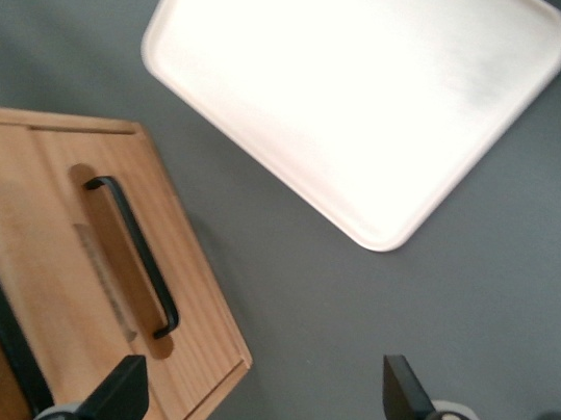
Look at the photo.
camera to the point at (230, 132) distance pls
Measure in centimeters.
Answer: 47.5
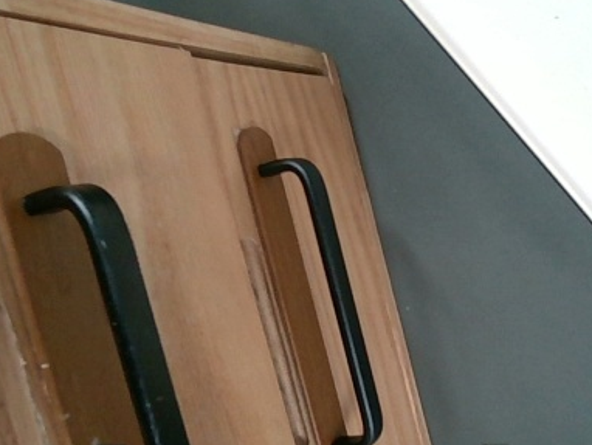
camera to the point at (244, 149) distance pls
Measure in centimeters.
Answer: 32.2
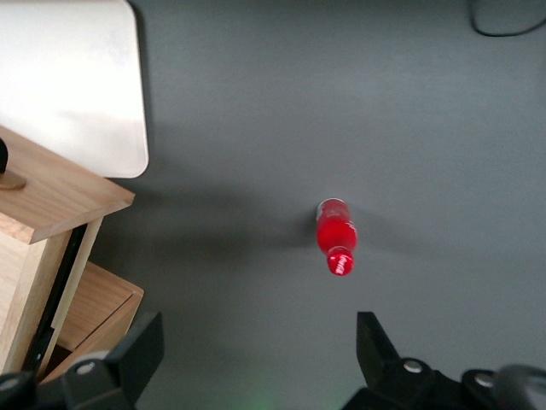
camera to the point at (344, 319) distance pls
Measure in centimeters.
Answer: 58.7
